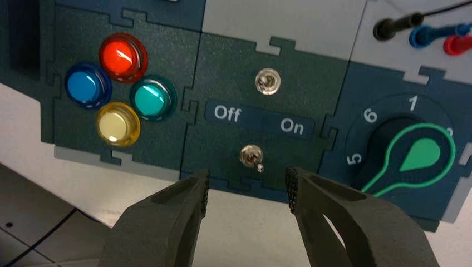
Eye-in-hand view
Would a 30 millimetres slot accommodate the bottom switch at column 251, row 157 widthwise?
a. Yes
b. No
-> a. Yes
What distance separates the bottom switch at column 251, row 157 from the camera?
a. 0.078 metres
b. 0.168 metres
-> b. 0.168 metres
